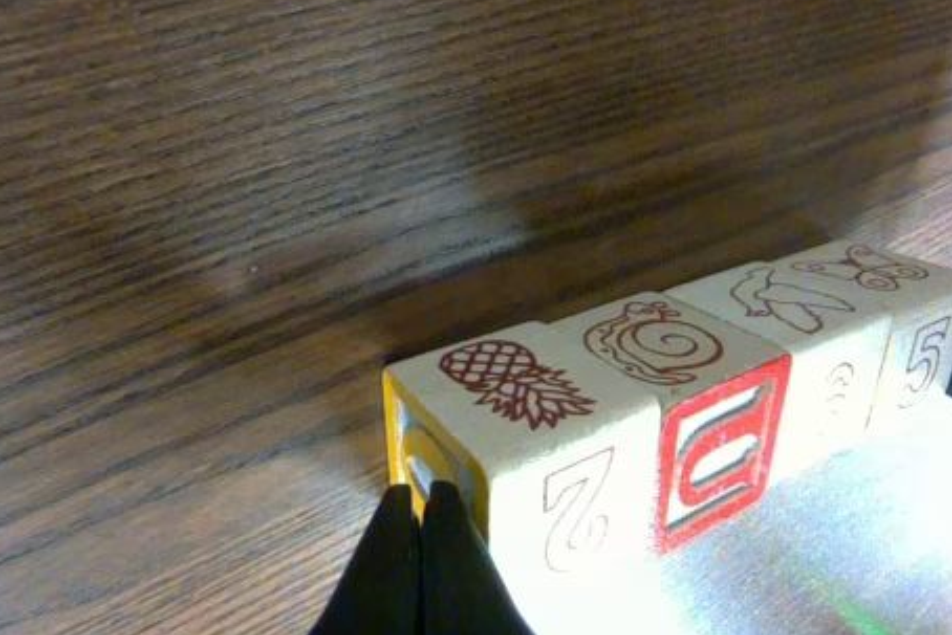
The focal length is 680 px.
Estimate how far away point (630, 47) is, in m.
0.113
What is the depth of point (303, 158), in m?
0.091
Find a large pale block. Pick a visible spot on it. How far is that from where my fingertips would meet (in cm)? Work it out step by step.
Where the fingertips would meet: at (420, 518), depth ≈ 9.5 cm
Large pale block: at (703, 367), depth ≈ 10.6 cm
Forward = object depth - fingertip depth = 10.6 - 9.5 = 1.1 cm
Right of the fingertips ≈ 4.4 cm
Down from the fingertips ≈ -2.0 cm
Straight-line distance = √(forward² + right² + down²) = √(1.1² + 4.4² + (-2.0)²) = 5.0 cm
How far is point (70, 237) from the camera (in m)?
0.080
